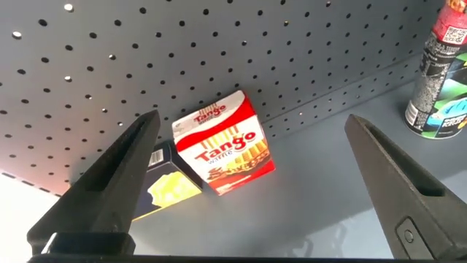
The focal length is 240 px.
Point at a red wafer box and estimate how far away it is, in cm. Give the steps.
Position in the image: (221, 143)
Edges: (188, 163), (261, 128)
Size in pixels = sqrt((261 - 188)**2 + (163 - 128)**2) = 81 px
Physical size ~ 9.8 cm
Distance from the camera = focal length * physical size / size in pixels = 240 * 9.8 / 81 = 29.0 cm
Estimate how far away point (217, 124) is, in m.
0.27
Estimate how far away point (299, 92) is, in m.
0.33
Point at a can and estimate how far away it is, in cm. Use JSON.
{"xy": [436, 108], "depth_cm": 28.8}
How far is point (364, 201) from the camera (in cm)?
30.9
